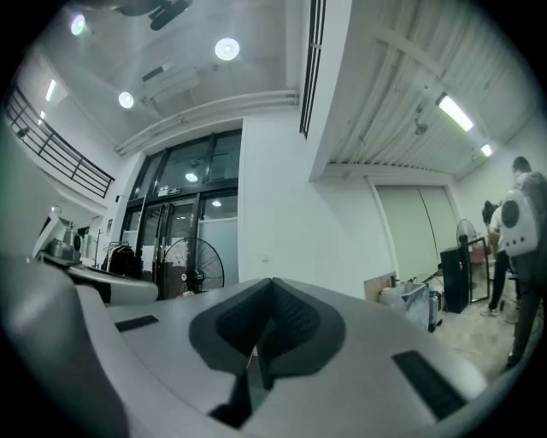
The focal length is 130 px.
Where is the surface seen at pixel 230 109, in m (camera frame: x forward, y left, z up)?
(2.719, 1.137, 2.808)

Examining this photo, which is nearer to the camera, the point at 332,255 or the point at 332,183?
the point at 332,255

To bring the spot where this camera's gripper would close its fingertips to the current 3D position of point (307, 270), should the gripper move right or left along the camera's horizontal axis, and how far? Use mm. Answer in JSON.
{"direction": "right", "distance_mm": 449}

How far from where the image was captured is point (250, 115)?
2837 millimetres

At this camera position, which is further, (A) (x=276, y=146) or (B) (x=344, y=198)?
(A) (x=276, y=146)

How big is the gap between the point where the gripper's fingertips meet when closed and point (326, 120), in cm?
149.9

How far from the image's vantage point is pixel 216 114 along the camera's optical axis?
2763 mm

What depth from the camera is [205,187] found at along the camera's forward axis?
2.397 m

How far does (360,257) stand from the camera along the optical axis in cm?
157.9

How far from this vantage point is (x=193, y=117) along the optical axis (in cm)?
270.3

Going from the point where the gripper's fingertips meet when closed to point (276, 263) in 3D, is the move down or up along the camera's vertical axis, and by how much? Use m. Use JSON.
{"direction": "down", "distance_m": 0.574}

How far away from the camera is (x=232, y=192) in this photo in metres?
2.450

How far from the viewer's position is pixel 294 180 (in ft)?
6.727

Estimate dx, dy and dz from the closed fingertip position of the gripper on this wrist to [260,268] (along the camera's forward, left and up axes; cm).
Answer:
(153.3, 17.1, -63.4)

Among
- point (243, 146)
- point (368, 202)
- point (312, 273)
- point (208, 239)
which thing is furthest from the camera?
point (243, 146)

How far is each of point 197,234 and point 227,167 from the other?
1.637 meters

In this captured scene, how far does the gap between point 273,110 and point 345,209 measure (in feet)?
10.031

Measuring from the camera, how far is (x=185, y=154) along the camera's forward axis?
10.039ft

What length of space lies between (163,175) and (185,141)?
4.127 feet

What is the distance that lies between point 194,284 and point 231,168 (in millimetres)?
2466

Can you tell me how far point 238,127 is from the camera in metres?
3.060

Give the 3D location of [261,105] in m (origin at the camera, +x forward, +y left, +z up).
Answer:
(2.701, 0.299, 2.857)

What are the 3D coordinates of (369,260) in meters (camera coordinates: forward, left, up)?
(1.553, -1.387, -0.634)

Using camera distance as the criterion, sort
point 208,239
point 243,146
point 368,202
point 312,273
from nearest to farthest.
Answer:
point 312,273, point 368,202, point 208,239, point 243,146

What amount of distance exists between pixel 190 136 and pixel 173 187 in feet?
5.570

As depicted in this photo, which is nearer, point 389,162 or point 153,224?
point 389,162

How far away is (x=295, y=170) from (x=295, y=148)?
563 millimetres
